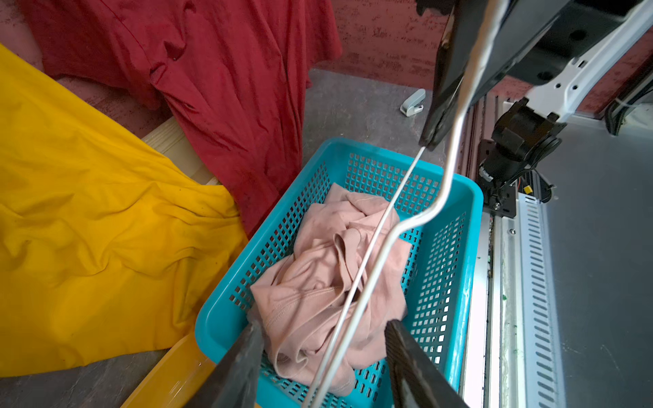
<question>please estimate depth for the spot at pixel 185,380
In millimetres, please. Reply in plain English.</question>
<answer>Approximately 296 mm.</answer>
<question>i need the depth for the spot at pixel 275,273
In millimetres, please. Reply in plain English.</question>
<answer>It's about 290 mm away.</answer>
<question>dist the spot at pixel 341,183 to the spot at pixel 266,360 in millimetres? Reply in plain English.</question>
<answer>Roughly 299 mm in a straight line.</answer>
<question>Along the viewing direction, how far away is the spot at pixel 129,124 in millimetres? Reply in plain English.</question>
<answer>The depth is 529 mm.</answer>
